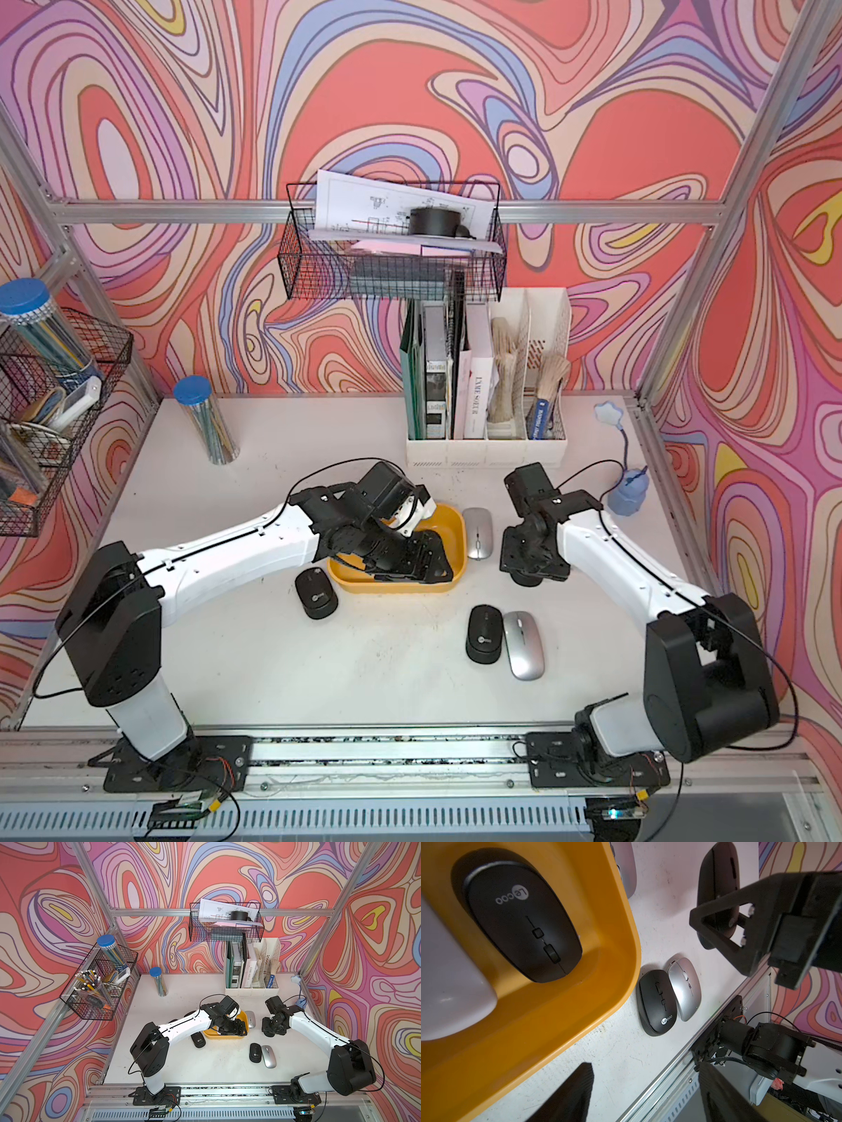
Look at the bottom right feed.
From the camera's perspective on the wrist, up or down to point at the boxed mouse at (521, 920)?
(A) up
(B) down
(A) up
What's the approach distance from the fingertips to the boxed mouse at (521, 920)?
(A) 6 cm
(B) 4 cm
(A) 6 cm
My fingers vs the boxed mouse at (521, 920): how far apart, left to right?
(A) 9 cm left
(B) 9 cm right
(A) 9 cm left
